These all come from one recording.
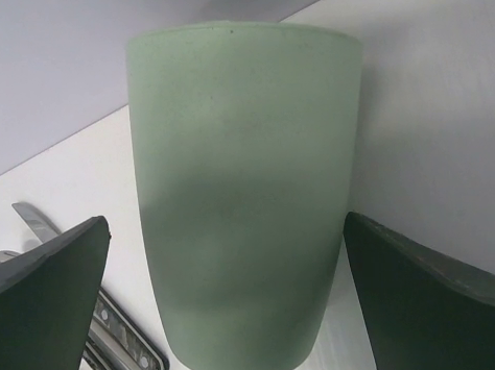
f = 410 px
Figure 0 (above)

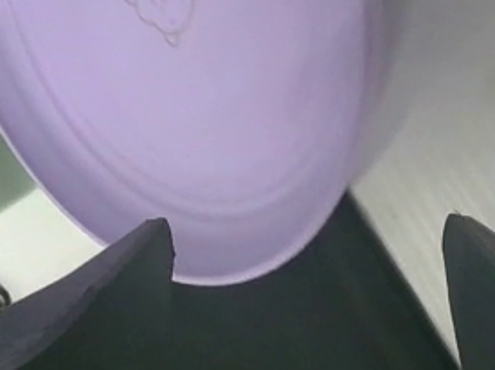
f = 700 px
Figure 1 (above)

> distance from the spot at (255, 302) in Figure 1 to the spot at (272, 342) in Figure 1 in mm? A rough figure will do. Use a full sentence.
The spot at (272, 342) in Figure 1 lies at a distance from the spot at (255, 302) in Figure 1 of about 17 mm.
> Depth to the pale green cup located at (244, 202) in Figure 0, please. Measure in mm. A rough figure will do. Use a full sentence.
The pale green cup located at (244, 202) in Figure 0 has a depth from the camera of 109 mm.
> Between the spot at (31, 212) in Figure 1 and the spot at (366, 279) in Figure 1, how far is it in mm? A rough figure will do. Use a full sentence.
Measured in 3D, the distance from the spot at (366, 279) in Figure 1 to the spot at (31, 212) in Figure 1 is 205 mm.
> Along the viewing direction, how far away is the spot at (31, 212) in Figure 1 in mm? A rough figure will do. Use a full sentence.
The range from the camera to the spot at (31, 212) in Figure 1 is 367 mm.
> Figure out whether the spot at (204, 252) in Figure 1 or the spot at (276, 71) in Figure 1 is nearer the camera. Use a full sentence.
Between the spot at (276, 71) in Figure 1 and the spot at (204, 252) in Figure 1, the one closer to the camera is the spot at (276, 71) in Figure 1.
